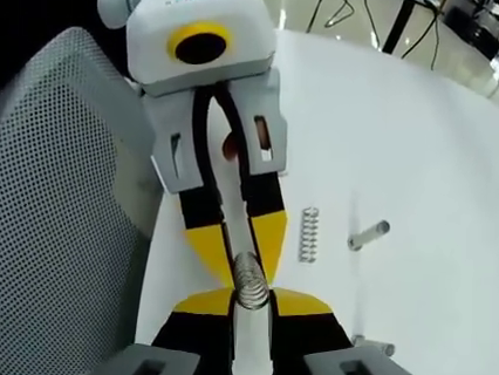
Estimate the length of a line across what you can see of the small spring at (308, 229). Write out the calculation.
Actual span ~ 5.3 cm
Opposite edges: (307, 262), (310, 208)
Span in pixels = sqrt((310 - 307)**2 + (262 - 208)**2) = 54 px
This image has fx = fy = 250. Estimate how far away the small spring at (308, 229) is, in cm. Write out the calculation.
Distance from the camera = focal length * actual span / span in pixels = 250 * 5.3 / 54 = 24.5 cm
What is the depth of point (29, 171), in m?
0.131
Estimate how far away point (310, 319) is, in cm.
7.7
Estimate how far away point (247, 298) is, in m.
0.116
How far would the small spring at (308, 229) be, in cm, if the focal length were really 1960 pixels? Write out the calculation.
Distance from the camera = focal length * actual span / span in pixels = 1960 * 5.3 / 54 = 192.4 cm
